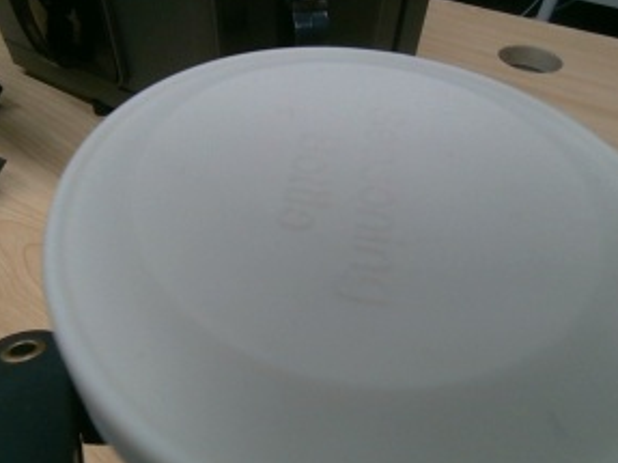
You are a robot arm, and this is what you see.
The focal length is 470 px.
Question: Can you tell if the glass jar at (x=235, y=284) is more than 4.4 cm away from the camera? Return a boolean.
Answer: Glass jar not found

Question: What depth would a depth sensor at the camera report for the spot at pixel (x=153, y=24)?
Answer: 22.7 cm

